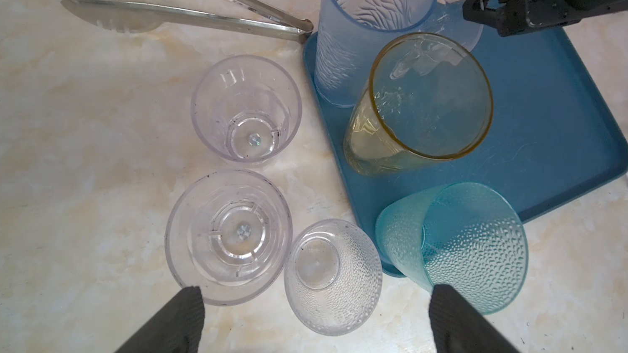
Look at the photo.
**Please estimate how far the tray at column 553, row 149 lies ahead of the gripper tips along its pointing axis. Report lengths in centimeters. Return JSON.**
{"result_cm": 25.2}

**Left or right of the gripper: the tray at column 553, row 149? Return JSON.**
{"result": "right"}

